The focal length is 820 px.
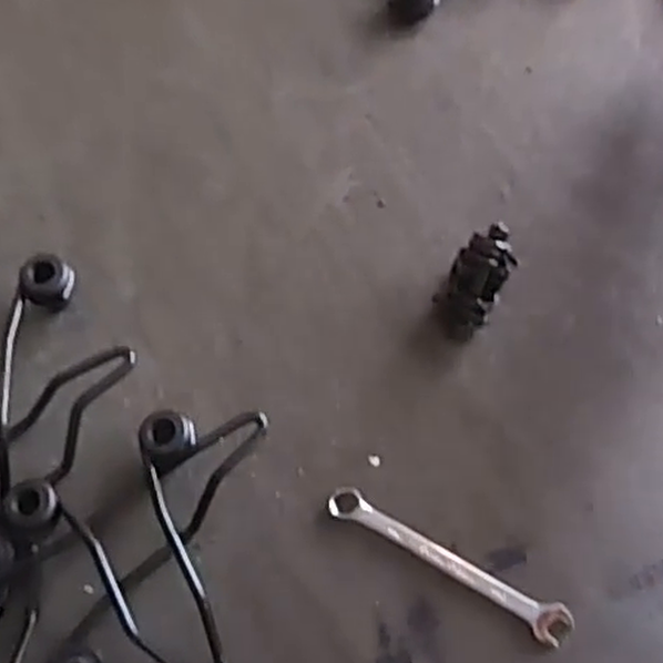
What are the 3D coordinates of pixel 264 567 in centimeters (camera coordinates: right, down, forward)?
(-4.2, 14.8, 50.2)

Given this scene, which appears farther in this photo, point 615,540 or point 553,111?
point 553,111

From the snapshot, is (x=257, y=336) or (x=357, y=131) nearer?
(x=257, y=336)

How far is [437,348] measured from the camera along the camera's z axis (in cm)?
55.4

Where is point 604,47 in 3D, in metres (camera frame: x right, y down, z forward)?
(0.201, -0.205, 0.630)

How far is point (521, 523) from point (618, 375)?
0.119 m

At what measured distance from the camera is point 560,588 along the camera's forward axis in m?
0.493

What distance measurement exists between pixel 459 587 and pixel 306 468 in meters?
0.122

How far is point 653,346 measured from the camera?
546mm

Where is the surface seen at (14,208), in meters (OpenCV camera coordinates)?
(-0.223, -0.083, 0.613)

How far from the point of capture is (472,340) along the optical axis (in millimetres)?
554

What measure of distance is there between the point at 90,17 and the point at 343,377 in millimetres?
338

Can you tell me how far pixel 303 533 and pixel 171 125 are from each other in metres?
0.309

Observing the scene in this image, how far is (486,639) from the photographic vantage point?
481 millimetres

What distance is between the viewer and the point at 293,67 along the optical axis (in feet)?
2.087

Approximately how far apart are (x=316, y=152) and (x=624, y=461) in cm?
30.3

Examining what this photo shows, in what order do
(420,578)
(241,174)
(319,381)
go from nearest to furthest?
(420,578)
(319,381)
(241,174)

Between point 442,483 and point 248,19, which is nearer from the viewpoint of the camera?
point 442,483

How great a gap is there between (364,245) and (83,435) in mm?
227

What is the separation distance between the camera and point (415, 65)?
2.067 feet

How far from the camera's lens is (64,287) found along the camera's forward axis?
55.2 cm

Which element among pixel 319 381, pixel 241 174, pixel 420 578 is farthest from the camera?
pixel 241 174

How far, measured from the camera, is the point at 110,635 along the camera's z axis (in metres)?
0.483
